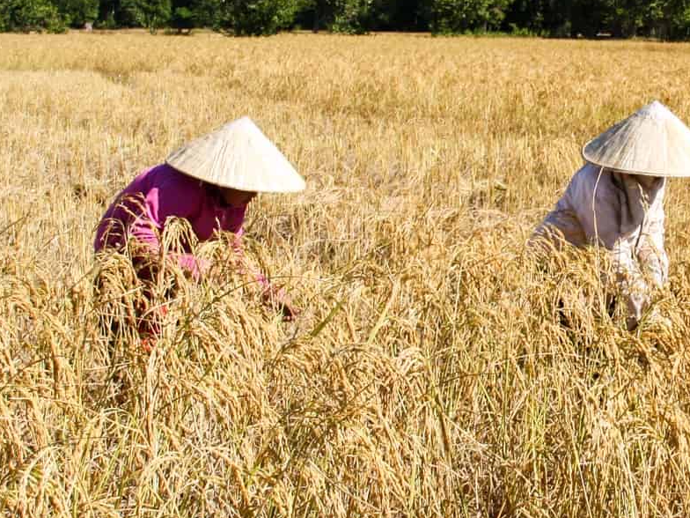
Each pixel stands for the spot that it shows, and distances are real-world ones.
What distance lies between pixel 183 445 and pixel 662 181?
228 cm

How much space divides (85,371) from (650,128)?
236cm

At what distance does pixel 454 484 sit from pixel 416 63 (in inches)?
646

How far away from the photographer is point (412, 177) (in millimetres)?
7132

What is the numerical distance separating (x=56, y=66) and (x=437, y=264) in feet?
71.4

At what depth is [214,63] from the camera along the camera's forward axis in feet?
66.6

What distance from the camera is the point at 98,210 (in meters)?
6.34

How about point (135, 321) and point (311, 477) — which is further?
point (135, 321)

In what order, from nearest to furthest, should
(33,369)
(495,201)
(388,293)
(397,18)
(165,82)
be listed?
(33,369)
(388,293)
(495,201)
(165,82)
(397,18)

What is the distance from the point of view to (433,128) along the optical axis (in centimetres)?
996

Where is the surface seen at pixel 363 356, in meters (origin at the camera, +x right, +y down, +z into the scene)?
(0.06, 0.26, 2.23)

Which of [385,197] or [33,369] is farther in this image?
[385,197]

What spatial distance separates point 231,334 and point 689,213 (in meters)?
4.06

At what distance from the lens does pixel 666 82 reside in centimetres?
1379

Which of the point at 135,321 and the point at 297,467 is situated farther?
the point at 135,321

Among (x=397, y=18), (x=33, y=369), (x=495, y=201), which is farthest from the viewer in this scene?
(x=397, y=18)

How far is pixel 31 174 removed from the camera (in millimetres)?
7535

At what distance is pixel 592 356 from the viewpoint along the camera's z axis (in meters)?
2.63

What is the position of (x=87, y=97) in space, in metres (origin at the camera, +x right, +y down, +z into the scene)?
(-4.09, -2.69, 13.24)

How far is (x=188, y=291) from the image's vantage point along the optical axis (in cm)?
240

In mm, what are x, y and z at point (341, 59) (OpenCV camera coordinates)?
(-70, -5341, 20435)

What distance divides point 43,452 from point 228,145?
186 centimetres

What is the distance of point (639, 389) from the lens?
217 centimetres
